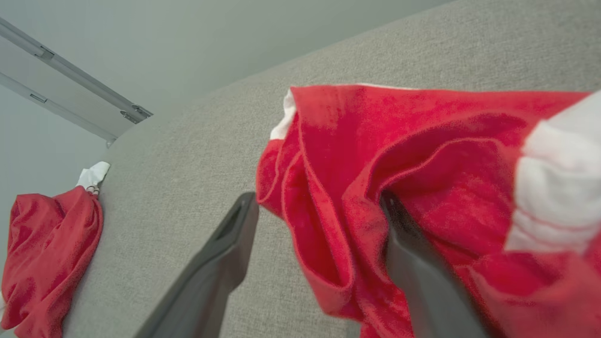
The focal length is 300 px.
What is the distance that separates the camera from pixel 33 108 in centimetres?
78.2

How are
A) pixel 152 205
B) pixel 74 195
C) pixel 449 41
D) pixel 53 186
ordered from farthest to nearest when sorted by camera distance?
1. pixel 53 186
2. pixel 74 195
3. pixel 152 205
4. pixel 449 41

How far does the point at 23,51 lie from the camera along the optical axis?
784 millimetres

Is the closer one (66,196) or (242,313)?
(242,313)

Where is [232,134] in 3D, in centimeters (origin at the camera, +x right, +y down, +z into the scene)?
(-6.5, -3.3, 28.9)

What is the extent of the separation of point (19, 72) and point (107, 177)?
2.038ft

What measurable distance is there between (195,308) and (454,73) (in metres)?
0.189

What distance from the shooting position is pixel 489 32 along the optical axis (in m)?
0.187

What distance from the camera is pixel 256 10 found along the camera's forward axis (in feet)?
1.932

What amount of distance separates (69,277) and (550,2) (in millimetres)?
472

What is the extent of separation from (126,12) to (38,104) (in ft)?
1.285

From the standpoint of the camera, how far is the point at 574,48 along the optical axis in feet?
0.488

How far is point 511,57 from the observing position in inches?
6.56

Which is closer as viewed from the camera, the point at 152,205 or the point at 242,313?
the point at 242,313

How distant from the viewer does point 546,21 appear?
0.168 metres

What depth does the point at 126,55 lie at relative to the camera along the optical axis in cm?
77.7

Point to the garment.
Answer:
(462, 140)

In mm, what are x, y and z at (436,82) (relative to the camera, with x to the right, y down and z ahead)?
(85, -54, 185)
